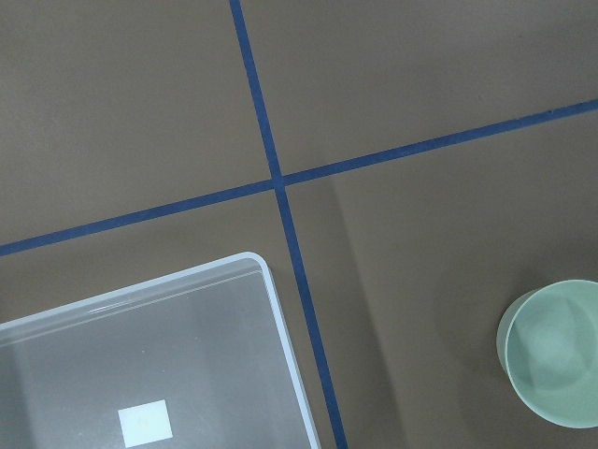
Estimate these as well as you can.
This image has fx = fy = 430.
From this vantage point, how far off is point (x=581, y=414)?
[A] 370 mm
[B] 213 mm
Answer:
[A] 370 mm
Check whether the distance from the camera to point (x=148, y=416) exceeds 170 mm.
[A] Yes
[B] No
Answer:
[A] Yes
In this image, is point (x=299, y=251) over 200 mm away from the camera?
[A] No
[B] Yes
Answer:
[B] Yes
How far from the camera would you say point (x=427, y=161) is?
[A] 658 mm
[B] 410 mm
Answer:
[B] 410 mm
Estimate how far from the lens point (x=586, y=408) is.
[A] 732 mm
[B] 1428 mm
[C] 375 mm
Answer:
[C] 375 mm
